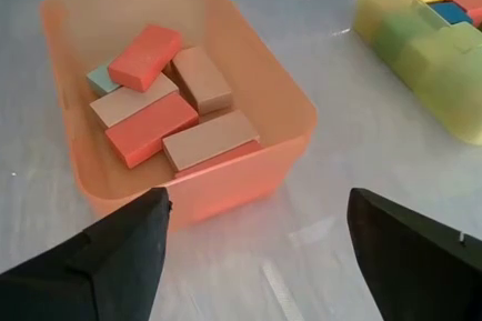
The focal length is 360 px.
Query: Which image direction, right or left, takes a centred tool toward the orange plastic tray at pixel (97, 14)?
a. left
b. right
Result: a. left
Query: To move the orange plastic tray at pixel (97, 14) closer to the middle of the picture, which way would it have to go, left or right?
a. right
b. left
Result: a. right
